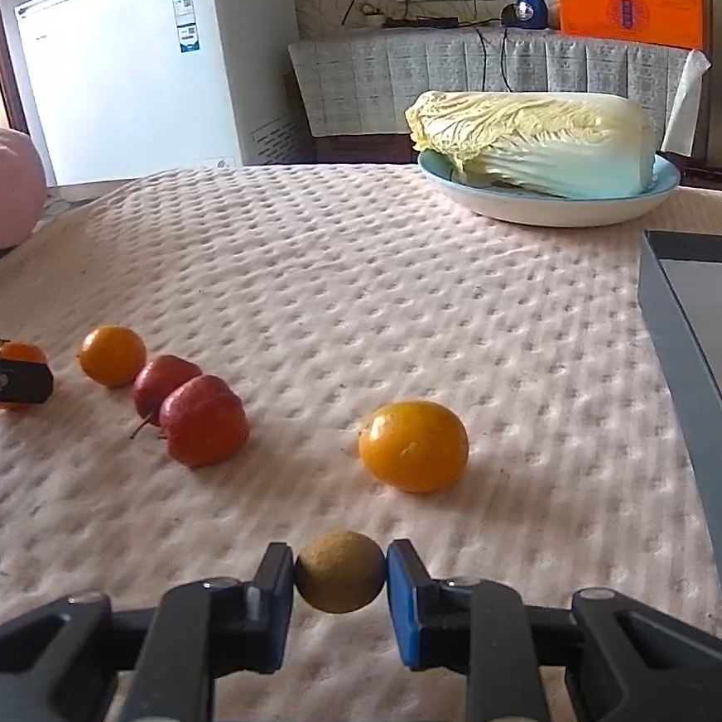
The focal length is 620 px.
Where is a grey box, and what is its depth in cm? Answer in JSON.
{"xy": [690, 395], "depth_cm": 20.4}
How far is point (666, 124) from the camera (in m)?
1.356
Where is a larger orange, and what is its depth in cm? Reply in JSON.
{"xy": [413, 446], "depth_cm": 20.2}
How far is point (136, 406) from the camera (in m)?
0.278
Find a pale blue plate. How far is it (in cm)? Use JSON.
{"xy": [500, 200], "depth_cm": 37.1}
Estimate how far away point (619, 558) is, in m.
0.179
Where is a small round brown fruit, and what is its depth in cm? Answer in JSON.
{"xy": [340, 570], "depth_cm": 13.1}
